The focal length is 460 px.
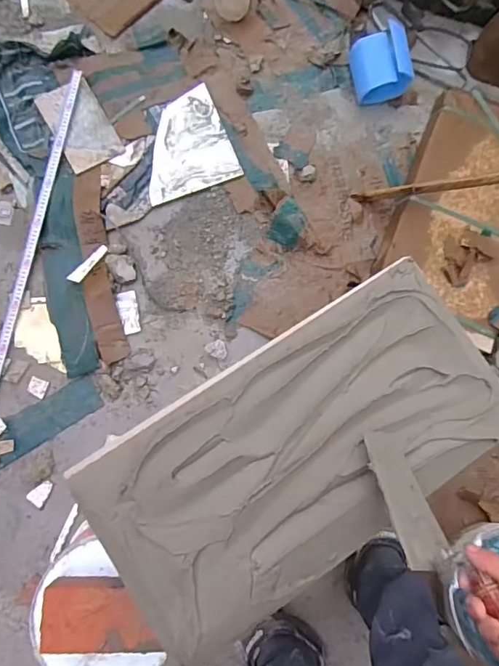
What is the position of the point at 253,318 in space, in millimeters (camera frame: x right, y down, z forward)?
(9, -36, 1137)

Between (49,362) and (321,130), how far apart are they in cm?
91.9

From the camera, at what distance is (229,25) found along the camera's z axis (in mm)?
1262

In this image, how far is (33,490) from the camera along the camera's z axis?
1.068m

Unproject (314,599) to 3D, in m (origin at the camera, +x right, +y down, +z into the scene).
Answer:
(0.147, 0.607, 1.047)

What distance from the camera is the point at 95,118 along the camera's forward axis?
1218mm

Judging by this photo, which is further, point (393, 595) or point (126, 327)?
point (126, 327)

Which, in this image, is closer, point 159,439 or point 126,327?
point 159,439

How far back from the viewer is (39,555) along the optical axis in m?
1.084

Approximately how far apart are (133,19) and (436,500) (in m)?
1.483

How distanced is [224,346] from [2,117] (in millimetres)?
841

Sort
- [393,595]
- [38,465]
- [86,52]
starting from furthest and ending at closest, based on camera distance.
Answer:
1. [86,52]
2. [38,465]
3. [393,595]

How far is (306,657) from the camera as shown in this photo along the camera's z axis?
35.57 inches

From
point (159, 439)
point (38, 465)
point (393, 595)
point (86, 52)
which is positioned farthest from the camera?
point (86, 52)

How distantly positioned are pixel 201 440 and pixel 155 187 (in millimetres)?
767

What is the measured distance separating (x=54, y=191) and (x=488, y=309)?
1.121 m

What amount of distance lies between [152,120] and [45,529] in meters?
1.053

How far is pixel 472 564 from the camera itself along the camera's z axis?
0.483m

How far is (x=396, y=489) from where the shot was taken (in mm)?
593

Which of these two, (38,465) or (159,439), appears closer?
(159,439)

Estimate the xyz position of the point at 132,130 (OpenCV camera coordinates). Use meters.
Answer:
(-0.305, -0.529, 1.213)

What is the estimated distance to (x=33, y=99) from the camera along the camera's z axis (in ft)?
3.991

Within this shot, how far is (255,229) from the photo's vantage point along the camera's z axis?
1.176 metres
